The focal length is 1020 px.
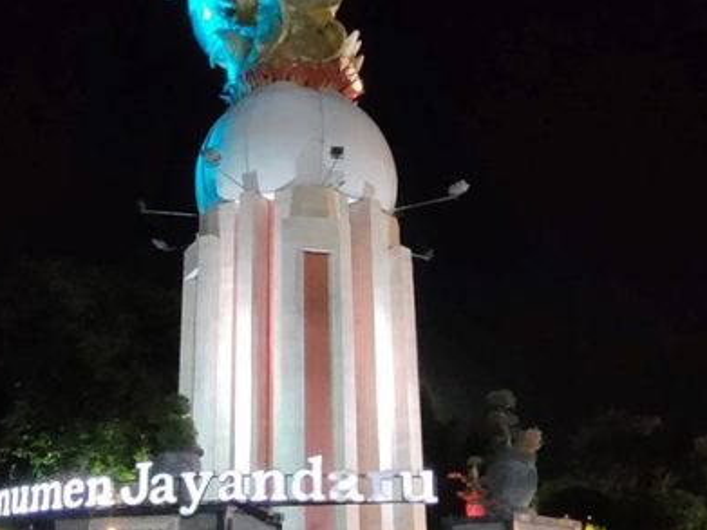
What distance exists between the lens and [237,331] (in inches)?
1127

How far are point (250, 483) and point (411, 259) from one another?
486 inches

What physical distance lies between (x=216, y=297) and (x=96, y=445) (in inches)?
213

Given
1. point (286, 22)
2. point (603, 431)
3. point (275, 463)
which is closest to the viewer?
point (275, 463)

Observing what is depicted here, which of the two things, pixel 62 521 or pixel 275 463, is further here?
pixel 275 463

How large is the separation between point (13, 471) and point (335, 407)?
9.91 meters

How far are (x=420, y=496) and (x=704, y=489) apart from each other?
23.1 m

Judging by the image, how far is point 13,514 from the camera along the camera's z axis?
21.6 meters

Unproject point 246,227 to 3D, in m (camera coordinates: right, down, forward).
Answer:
(-3.17, -1.11, 29.45)

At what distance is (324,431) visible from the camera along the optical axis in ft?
90.4

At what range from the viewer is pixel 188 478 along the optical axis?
19831 mm

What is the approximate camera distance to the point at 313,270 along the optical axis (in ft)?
94.7

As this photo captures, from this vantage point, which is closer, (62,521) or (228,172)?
(62,521)

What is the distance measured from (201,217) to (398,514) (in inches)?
410

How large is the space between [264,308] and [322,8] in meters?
10.3

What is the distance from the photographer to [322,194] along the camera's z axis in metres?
29.7

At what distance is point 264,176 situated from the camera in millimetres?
30153

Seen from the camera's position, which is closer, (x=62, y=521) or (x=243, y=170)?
(x=62, y=521)

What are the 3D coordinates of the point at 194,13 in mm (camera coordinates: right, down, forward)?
(-5451, -8499, 34133)

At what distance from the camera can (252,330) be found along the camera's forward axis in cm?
2852

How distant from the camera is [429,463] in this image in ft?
147

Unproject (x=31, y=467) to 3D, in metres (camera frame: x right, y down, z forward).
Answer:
(-9.14, 5.71, 28.14)

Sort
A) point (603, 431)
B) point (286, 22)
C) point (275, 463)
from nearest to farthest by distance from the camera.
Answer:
1. point (275, 463)
2. point (286, 22)
3. point (603, 431)
